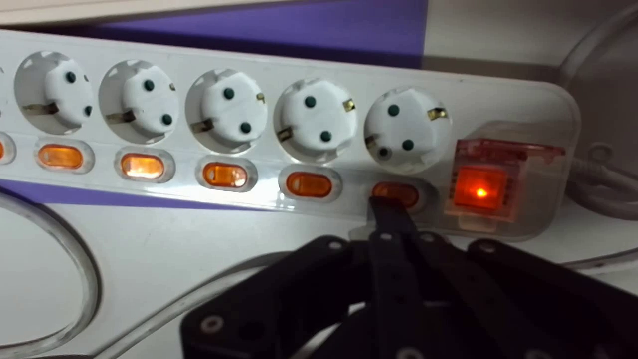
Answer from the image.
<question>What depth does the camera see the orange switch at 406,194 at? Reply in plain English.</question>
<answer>The camera is separated from the orange switch at 406,194 by 17.6 cm.</answer>
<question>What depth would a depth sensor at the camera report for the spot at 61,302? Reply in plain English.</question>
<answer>The distance between the lens and the spot at 61,302 is 24.7 cm.</answer>
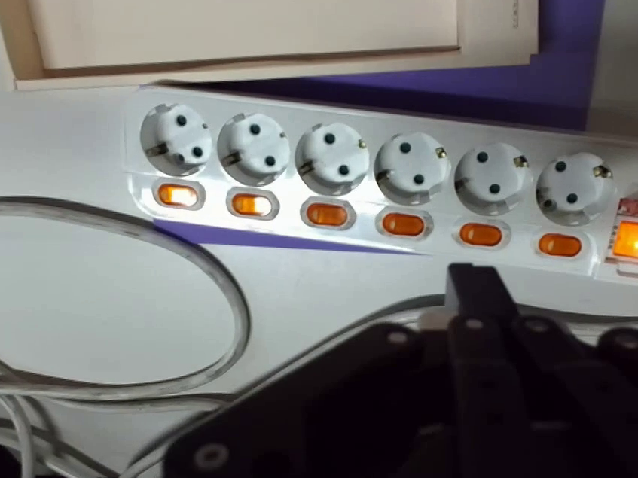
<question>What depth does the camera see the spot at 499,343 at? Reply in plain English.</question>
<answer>The camera is separated from the spot at 499,343 by 11.7 cm.</answer>
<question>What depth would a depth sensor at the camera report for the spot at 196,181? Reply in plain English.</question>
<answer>The distance between the lens and the spot at 196,181 is 31.0 cm.</answer>
